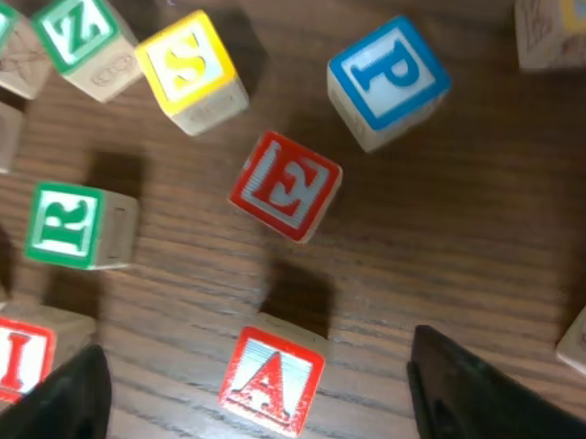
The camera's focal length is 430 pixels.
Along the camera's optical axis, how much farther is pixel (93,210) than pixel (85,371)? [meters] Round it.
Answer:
0.07
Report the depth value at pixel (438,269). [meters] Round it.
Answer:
0.17
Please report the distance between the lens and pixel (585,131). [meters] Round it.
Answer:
0.17
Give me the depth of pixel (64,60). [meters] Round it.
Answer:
0.16
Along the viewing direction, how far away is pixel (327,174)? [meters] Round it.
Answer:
0.14
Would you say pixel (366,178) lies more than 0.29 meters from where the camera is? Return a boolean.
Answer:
False
